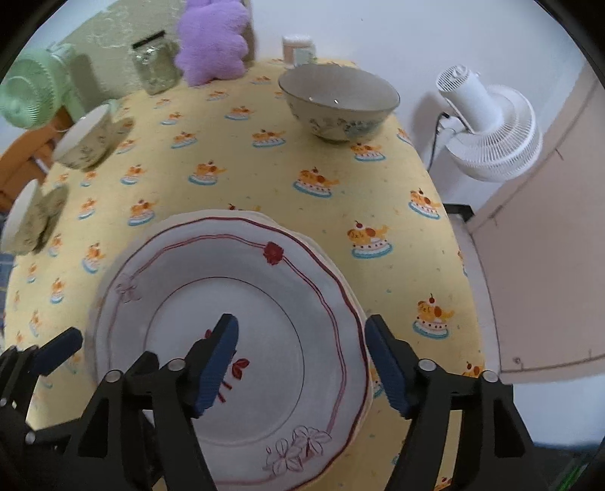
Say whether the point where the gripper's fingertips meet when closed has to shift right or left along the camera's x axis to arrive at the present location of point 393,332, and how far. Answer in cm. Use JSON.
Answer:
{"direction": "right", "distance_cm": 7.2}

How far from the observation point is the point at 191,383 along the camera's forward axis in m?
0.07

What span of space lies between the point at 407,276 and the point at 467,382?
0.416ft

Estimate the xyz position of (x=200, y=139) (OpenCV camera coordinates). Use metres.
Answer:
(-0.128, -0.152, 0.249)

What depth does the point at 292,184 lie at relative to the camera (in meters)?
0.22

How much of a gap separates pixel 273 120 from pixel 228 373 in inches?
11.15

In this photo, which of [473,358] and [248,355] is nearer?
[248,355]

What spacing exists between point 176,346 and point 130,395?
0.08 metres

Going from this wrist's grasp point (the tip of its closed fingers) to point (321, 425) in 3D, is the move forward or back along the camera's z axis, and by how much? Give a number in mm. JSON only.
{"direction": "back", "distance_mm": 31}

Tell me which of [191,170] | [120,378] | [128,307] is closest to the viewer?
[120,378]

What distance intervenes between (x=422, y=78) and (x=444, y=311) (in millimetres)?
606

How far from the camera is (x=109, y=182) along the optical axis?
227mm

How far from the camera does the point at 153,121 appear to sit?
0.28 m

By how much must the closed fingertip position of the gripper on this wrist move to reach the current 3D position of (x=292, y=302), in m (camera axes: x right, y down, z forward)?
(-0.006, -0.011, 0.005)

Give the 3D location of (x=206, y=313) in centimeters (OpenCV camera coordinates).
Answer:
(-6.3, 3.6, 14.3)

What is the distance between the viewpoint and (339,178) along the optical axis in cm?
22.3

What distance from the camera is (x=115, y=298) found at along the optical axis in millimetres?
124

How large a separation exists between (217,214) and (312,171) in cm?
11.7

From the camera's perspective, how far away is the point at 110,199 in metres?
0.21

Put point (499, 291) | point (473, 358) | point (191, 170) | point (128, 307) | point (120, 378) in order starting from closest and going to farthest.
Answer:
point (120, 378), point (128, 307), point (473, 358), point (191, 170), point (499, 291)

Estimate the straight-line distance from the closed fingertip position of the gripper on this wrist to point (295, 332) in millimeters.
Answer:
11

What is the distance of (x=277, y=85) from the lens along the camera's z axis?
0.31 meters

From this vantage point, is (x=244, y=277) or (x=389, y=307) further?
(x=389, y=307)

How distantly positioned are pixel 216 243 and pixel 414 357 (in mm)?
126

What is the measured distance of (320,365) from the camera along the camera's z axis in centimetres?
11.8

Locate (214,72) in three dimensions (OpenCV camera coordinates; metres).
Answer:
(-0.155, -0.336, 0.298)
